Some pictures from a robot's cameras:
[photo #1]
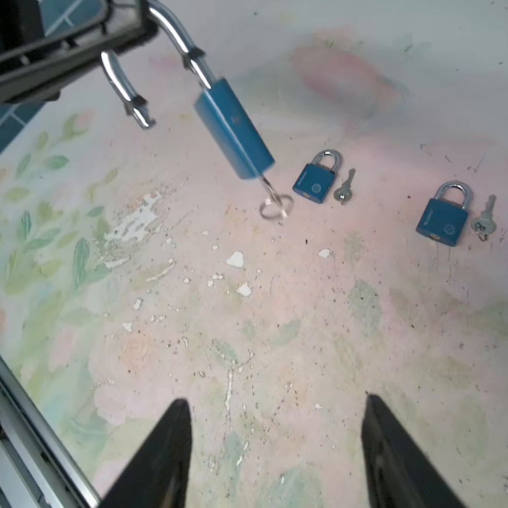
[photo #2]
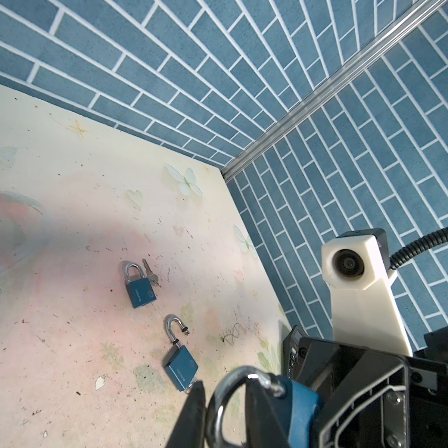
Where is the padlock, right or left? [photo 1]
Right
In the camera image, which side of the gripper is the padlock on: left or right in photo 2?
Left
